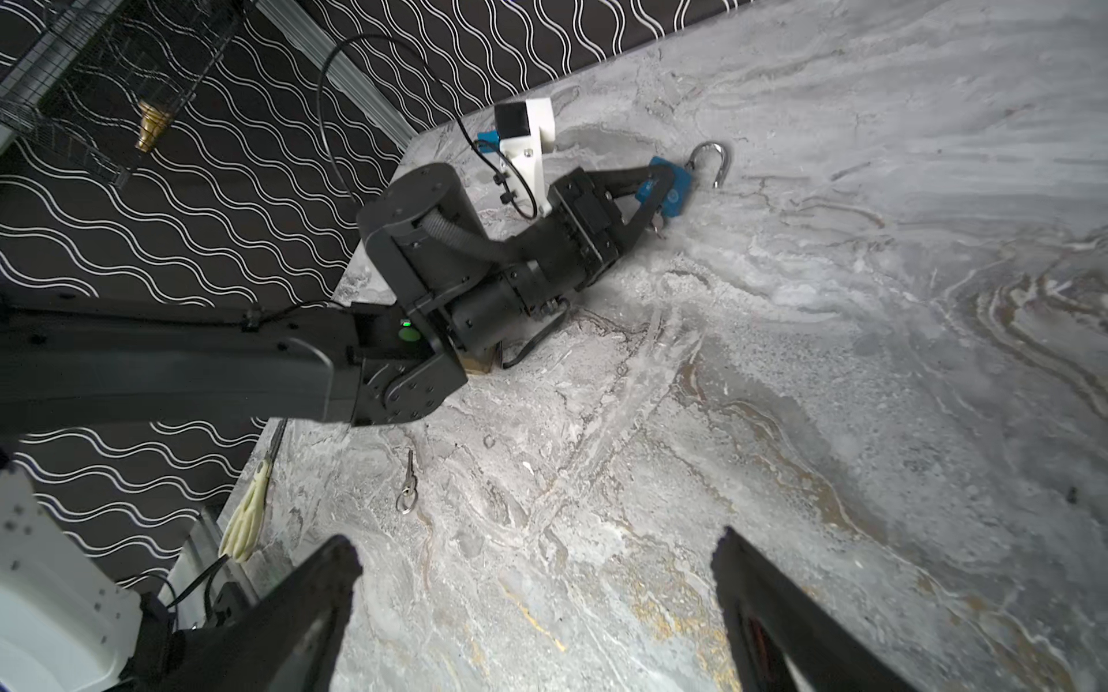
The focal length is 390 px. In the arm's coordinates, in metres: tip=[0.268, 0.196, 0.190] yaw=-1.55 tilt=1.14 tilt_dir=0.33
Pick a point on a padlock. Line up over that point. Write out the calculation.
Padlock: at (678, 200)
Going straight down, the gripper lands at: (703, 582)
Offset right in the image ≈ 0.044 m (measured in the arm's xy plane; from this camera angle, the point appears left of the landing spot)
Offset up in the image ≈ 0.256 m
Image right, in the arm's axes = (cos(yaw), sin(yaw)) = (cos(-1.55), sin(-1.55)) = (0.021, -1.000)
Image up, in the arm's axes = (-sin(yaw), cos(yaw)) = (1.000, 0.021)
Move = offset right × image right + offset up × image up = 0.044 × (0.021, -1.000) + 0.256 × (1.000, 0.021) = (0.257, -0.039) m
Goal = tip + move = (0.268, 0.196) + (0.257, -0.039) = (0.525, 0.157) m
Distance to move = √(0.257² + (-0.039)²) = 0.260 m
Already lined up (within 0.02 m)? 0.260 ≥ 0.02, so no
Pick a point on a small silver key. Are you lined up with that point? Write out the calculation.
Small silver key: at (408, 489)
Going straight down, the gripper lands at: (703, 582)
Offset right in the image ≈ -0.261 m
Offset up in the image ≈ 0.081 m
Image right, in the arm's axes = (cos(yaw), sin(yaw)) = (cos(-1.55), sin(-1.55)) = (0.021, -1.000)
Image up, in the arm's axes = (-sin(yaw), cos(yaw)) = (1.000, 0.021)
Move = offset right × image right + offset up × image up = -0.261 × (0.021, -1.000) + 0.081 × (1.000, 0.021) = (0.076, 0.263) m
Goal = tip + move = (0.268, 0.196) + (0.076, 0.263) = (0.344, 0.459) m
Distance to move = √(0.076² + 0.263²) = 0.274 m
Lined up (within 0.02 m)? 0.274 ≥ 0.02, so no
